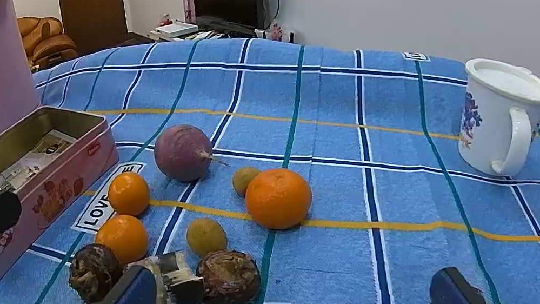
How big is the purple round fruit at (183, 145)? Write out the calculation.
Actual size ≈ 4.9 cm
Endpoints: (183, 124), (183, 182)
Size in the image = 182 − 124 = 58 px
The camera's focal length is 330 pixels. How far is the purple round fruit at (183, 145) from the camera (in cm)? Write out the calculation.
Distance = focal length × actual size / size in the image = 330 × 4.9 / 58 = 27.9 cm
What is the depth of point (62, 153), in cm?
24.5
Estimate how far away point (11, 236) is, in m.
0.20
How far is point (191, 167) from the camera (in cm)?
27.1
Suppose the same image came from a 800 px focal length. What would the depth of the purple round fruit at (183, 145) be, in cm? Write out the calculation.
Distance = focal length × actual size / size in the image = 800 × 4.9 / 58 = 67.6 cm
